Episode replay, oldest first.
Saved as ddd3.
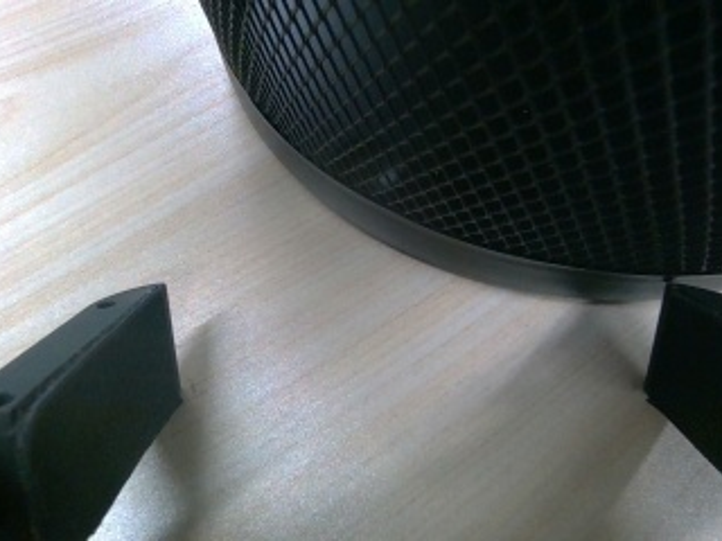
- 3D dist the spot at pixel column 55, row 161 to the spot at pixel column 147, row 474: 81 mm
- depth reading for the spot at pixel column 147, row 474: 85 mm
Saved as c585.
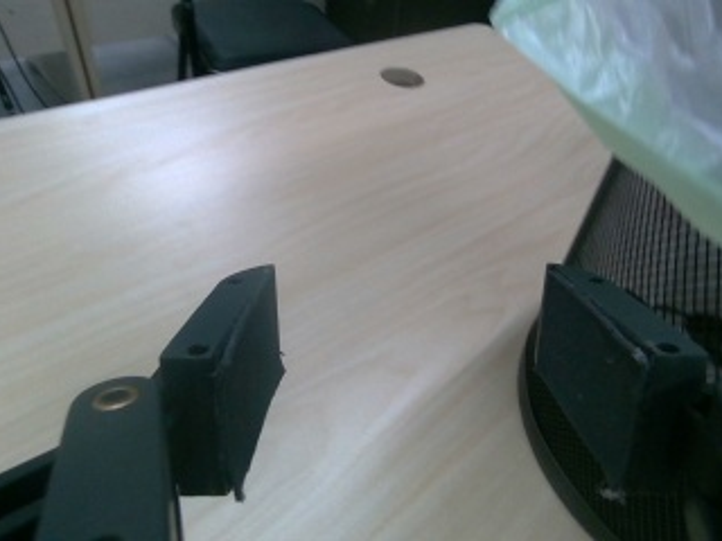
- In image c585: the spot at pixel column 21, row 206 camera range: 319 mm
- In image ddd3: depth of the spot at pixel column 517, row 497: 88 mm
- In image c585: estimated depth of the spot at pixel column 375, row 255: 332 mm
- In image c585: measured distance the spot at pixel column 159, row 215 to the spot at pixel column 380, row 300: 161 mm
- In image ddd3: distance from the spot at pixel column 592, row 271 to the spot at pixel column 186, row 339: 82 mm
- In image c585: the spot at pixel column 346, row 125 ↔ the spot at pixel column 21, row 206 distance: 263 mm
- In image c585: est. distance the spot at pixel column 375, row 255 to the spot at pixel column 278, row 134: 162 mm
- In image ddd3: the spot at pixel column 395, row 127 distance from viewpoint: 78 mm
